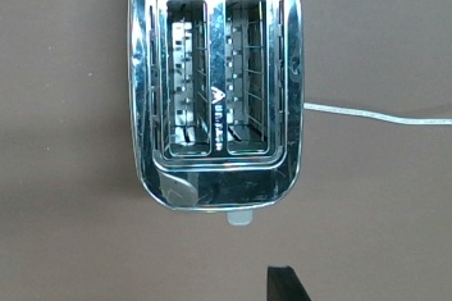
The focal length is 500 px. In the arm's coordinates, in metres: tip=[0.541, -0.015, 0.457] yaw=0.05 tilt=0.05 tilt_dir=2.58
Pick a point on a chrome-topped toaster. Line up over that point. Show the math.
Chrome-topped toaster: at (217, 90)
Going straight down, the gripper lands at: (152, 135)
Offset right in the image: about 0.058 m
Offset up in the image: about 0.040 m
Image right, in the arm's axes = (cos(yaw), sin(yaw)) = (cos(0.05), sin(0.05)) = (0.999, 0.050)
Image up, in the arm's axes = (-sin(yaw), cos(yaw)) = (-0.050, 0.999)
Move = offset right * image right + offset up * image up = 0.058 * (0.999, 0.050) + 0.040 * (-0.050, 0.999) = (0.056, 0.043) m
Target = tip + move = (0.541, -0.015) + (0.056, 0.043) = (0.597, 0.028) m
Distance to move = sqrt(0.056^2 + 0.043^2) = 0.071 m
Lined up to begin with (within 0.02 m)? 0.071 >= 0.02, so no
